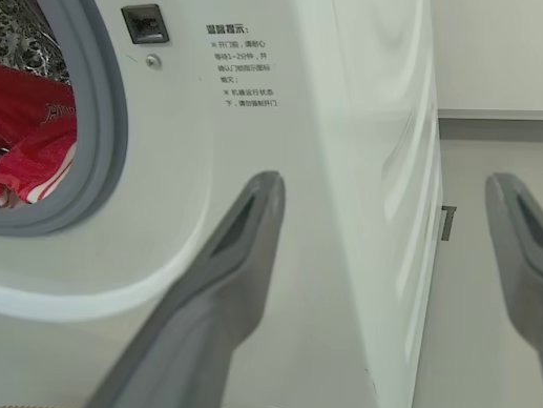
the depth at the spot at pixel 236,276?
8.5 centimeters
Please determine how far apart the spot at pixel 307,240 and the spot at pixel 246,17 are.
14.1 centimeters
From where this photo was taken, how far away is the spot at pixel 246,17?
25.1 centimeters
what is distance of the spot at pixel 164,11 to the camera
28.5 centimeters
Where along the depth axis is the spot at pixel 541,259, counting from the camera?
8.4 centimeters
